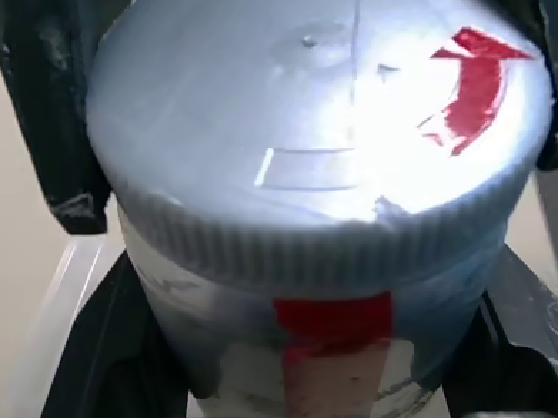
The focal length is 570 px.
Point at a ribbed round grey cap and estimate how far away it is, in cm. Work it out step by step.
Location: (317, 116)
Edges: (87, 116), (550, 116)
Size in the image = 550 - 87 = 463 px
Physical size ≈ 5.6 cm
Distance = focal length × physical size / size in the image = 570 × 5.6 / 463 = 6.9 cm
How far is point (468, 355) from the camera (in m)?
0.09
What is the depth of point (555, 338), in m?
0.08
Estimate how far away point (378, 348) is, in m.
0.07
